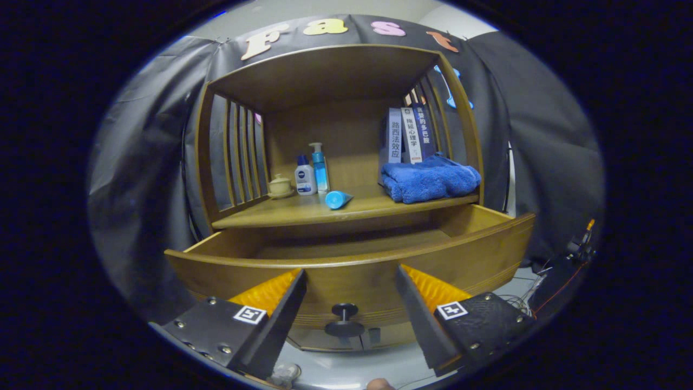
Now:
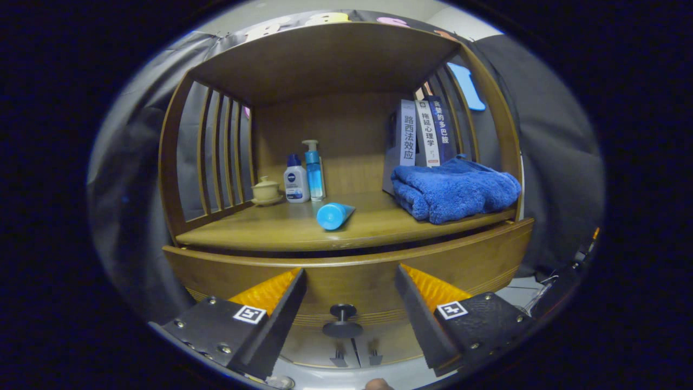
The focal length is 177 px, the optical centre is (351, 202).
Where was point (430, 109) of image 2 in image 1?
[414, 114]
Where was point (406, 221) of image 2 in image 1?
[389, 203]
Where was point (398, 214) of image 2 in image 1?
[385, 199]
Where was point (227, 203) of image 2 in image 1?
[248, 197]
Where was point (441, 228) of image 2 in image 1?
[411, 207]
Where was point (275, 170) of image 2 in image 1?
[286, 168]
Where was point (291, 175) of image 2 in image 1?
[301, 173]
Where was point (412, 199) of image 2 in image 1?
[391, 186]
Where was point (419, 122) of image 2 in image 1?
[404, 126]
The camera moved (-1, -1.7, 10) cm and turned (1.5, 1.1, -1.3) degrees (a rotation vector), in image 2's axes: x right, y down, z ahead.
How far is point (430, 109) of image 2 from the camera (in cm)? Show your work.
In image 1: (414, 114)
Lens distortion: too large to triangulate
Estimated depth ≈ 32.7 cm
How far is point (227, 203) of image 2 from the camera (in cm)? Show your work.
In image 1: (248, 197)
Lens distortion: too large to triangulate
Estimated depth ≈ 35.4 cm
